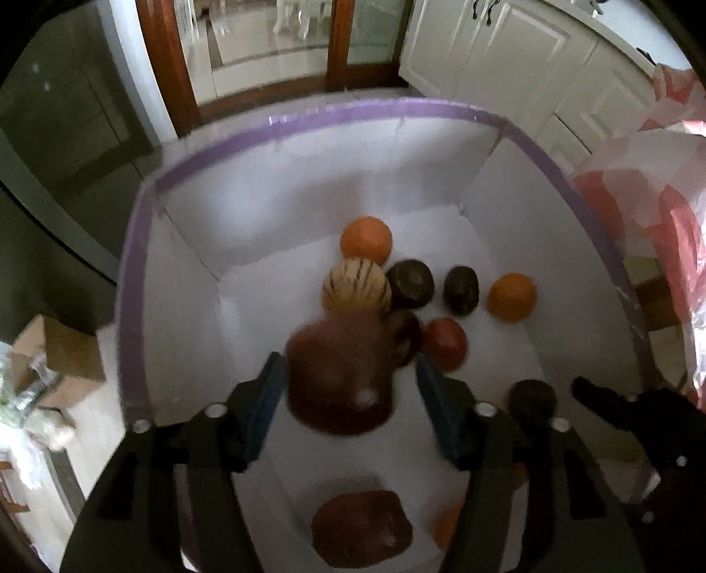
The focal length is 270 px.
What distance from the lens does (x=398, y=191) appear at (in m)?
0.195

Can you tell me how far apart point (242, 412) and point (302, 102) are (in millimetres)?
1236

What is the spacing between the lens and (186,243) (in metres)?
0.148

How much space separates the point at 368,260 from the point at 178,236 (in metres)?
0.119

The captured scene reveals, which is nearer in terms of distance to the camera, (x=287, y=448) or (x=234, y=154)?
(x=234, y=154)

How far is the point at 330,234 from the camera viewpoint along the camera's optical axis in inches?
8.26

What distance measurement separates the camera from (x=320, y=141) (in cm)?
13.7

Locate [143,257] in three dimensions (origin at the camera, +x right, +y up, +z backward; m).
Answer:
(-0.094, 0.016, -0.095)

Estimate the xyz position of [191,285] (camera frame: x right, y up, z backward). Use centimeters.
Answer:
(-9.6, 0.4, -14.3)

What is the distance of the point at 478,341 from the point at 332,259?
0.414 feet

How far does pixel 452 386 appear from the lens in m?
0.087

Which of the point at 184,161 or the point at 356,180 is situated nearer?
the point at 184,161

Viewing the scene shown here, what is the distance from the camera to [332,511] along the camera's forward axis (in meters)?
0.116

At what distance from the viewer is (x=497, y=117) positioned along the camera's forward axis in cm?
13.9

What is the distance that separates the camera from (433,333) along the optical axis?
167 millimetres

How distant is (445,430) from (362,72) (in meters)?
1.444
